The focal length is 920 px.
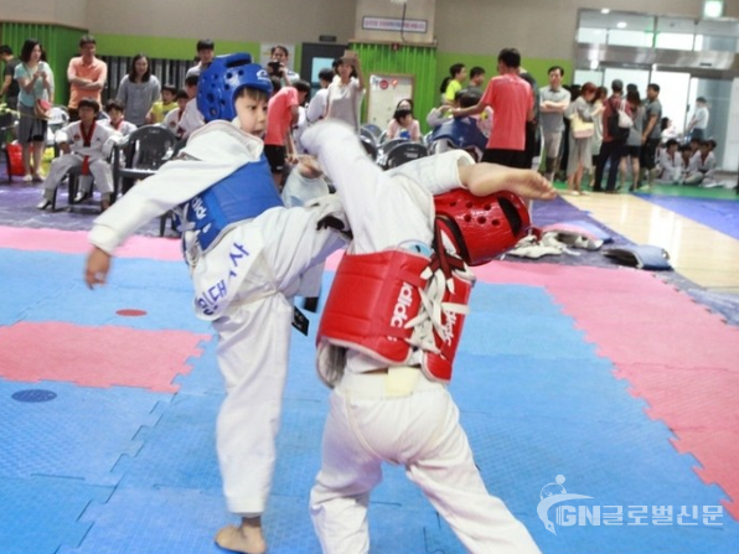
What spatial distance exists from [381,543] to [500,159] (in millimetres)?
5998

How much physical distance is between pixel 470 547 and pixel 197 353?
9.60ft

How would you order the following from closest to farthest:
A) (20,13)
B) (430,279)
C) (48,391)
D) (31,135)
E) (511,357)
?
1. (430,279)
2. (48,391)
3. (511,357)
4. (31,135)
5. (20,13)

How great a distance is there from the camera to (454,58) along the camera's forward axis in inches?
729

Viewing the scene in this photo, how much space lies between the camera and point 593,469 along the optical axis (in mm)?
3754

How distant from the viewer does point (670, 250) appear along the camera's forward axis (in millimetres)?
9391

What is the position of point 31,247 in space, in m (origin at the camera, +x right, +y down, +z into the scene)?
(-2.74, -0.24, 7.48)

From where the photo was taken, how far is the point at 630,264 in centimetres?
835

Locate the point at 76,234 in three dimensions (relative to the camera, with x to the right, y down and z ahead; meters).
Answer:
(-2.61, -0.37, 8.20)

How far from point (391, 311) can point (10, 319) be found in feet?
12.4

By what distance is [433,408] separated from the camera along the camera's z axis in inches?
88.4

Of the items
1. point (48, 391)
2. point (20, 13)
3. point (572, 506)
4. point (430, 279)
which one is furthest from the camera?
point (20, 13)

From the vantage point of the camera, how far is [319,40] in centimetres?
1839

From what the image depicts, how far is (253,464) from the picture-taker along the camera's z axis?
2.86 meters

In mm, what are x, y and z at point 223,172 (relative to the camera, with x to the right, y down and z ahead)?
(-446, -319, 2822)

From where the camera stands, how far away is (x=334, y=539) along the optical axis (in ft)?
7.88

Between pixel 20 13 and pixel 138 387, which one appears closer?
pixel 138 387

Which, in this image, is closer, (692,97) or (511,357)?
(511,357)

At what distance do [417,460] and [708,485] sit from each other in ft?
6.19

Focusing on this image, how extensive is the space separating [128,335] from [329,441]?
3.05 meters

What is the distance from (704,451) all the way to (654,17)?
1670cm

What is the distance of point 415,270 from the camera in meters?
2.24

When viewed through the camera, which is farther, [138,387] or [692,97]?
[692,97]
